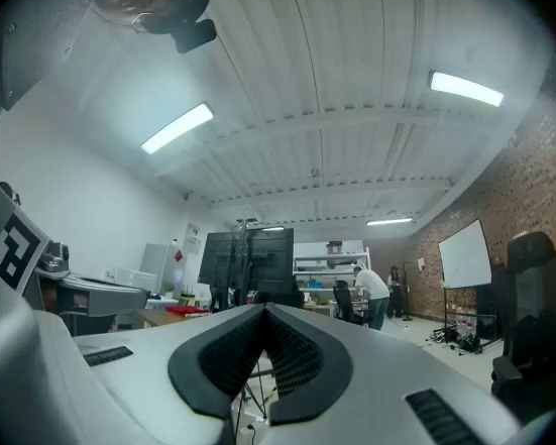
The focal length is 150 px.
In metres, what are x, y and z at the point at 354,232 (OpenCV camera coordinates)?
(2.519, 0.317, 4.748)

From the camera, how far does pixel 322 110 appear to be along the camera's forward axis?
5.606 feet

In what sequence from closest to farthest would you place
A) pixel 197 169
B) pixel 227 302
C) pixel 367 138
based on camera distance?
pixel 227 302
pixel 367 138
pixel 197 169

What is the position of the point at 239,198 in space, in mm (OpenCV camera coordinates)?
(-952, -610, 3694)

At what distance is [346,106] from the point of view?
1620 millimetres

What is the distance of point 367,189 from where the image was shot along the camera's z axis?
9.592 feet

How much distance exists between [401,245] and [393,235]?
1.514 ft

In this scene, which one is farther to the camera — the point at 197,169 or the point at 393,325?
the point at 393,325

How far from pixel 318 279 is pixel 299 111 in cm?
472.0

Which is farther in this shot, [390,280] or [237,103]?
[390,280]

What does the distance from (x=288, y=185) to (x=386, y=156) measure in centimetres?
196.7

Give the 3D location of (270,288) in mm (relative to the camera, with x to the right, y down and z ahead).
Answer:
(-70, 701, 1541)

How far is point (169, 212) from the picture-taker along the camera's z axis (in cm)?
278.4

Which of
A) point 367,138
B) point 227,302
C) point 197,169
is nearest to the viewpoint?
point 227,302

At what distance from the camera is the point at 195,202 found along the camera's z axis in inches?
133.64

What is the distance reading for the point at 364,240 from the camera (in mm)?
4809

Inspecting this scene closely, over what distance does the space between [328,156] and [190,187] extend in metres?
3.06

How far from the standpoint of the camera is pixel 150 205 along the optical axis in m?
2.37

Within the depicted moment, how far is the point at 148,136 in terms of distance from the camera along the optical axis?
184.2cm

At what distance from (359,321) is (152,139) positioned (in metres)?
4.33

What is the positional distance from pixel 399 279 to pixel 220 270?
5350 mm

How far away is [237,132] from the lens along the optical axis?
6.665ft
